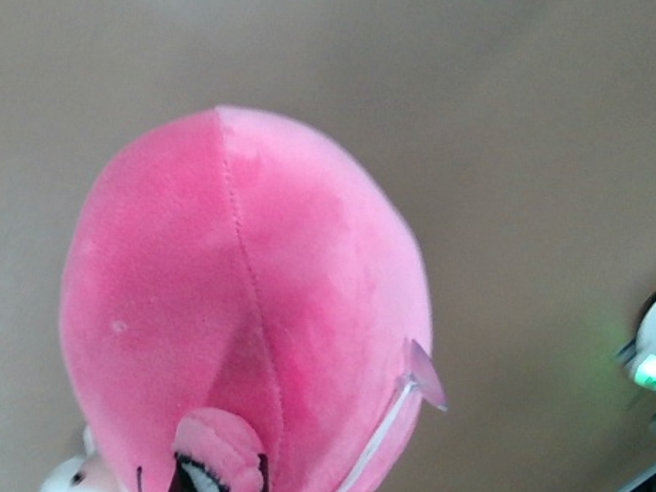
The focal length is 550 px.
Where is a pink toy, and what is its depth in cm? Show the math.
Position in the image: (245, 312)
Opposite edges: (89, 424), (422, 263)
Size in pixels = √((422 − 89)² + (424 − 263)²) = 370 px
True size ≈ 11.9 cm
Depth = focal length × true size / size in pixels = 550 × 11.9 / 370 = 17.7 cm
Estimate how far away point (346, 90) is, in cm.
49.8
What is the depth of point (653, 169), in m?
0.547
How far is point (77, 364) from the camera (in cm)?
16.4
